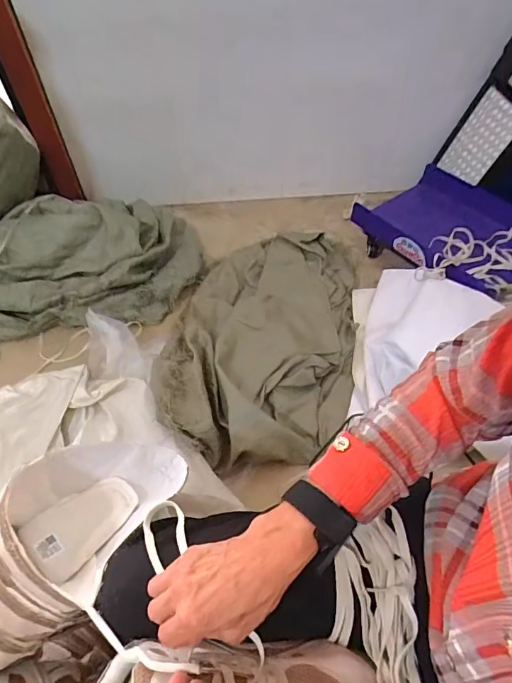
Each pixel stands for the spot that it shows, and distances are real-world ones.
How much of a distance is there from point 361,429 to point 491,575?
13.5cm

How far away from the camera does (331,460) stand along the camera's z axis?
33.3cm

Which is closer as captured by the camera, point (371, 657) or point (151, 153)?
point (371, 657)

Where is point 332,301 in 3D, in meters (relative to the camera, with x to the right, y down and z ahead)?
(0.186, -0.093, 1.100)

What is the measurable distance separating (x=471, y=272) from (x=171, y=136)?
2.924ft

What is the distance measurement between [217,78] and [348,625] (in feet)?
3.57

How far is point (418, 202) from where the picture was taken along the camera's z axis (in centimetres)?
124.6

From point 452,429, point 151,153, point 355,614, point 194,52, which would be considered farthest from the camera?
point 151,153

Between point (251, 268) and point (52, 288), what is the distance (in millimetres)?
508

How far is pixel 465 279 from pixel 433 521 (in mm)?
816

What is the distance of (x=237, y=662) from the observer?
332mm

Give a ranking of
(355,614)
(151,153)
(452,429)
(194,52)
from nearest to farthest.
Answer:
(452,429)
(355,614)
(194,52)
(151,153)

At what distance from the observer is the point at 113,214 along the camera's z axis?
1.06 meters

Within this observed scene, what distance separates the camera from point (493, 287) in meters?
1.07

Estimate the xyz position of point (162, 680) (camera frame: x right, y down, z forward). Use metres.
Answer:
(-0.075, 0.274, 0.310)

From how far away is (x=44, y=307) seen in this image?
1016 millimetres

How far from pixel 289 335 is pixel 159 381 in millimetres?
328

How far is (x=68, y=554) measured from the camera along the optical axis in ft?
1.45

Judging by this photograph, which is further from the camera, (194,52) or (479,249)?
(479,249)

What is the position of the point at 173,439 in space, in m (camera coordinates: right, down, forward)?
(-0.158, 0.188, 0.791)

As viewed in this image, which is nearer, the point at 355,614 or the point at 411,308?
the point at 355,614

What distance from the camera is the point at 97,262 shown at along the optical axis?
43.29 inches

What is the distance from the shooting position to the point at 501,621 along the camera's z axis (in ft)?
0.75
